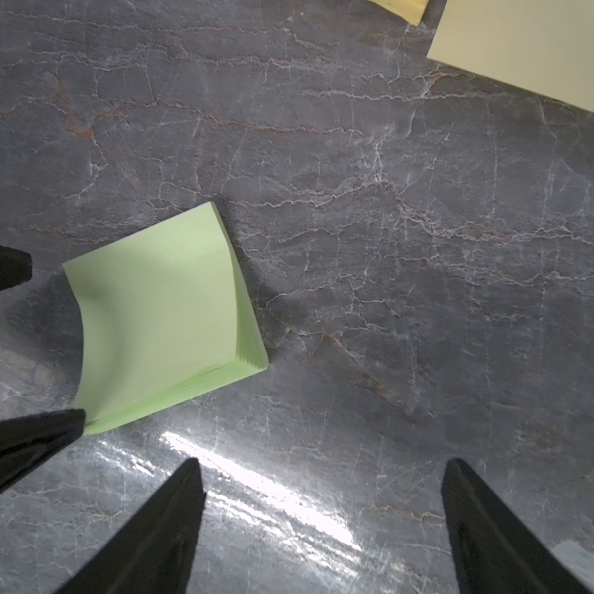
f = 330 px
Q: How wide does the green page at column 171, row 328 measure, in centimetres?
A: ~8.0 centimeters
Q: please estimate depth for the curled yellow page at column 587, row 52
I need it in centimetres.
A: ~15.2 centimeters
